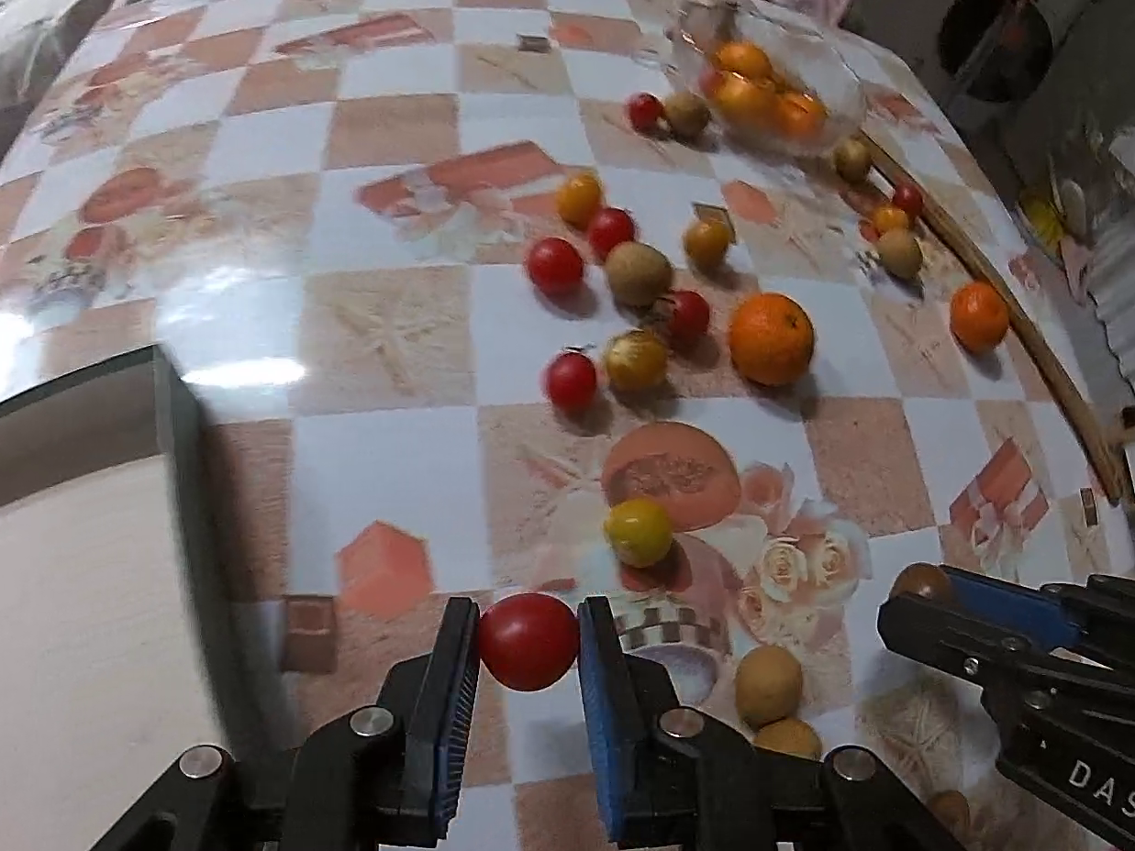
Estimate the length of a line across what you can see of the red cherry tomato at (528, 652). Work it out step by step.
Actual span ≈ 2.1 cm
Edge pixels: (528, 592), (528, 690)
Span in pixels = 690 − 592 = 98 px
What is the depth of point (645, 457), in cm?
19.8
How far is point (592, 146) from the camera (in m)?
0.25
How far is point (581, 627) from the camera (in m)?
0.11
